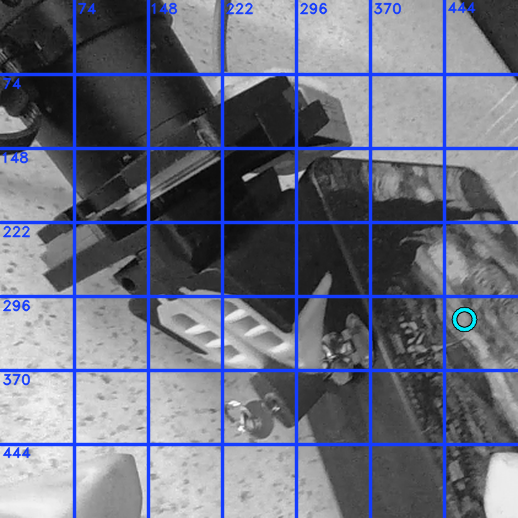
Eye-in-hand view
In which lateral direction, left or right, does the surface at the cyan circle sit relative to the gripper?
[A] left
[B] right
B
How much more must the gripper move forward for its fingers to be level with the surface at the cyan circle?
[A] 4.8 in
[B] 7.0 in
A
